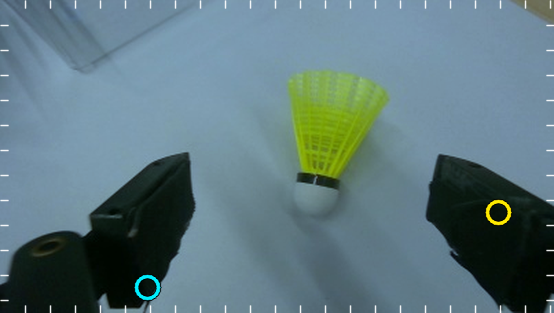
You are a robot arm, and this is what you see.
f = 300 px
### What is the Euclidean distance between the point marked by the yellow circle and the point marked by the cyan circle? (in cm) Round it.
8

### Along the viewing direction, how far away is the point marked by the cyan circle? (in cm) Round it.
7

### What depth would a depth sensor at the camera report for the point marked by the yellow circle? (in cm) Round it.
7

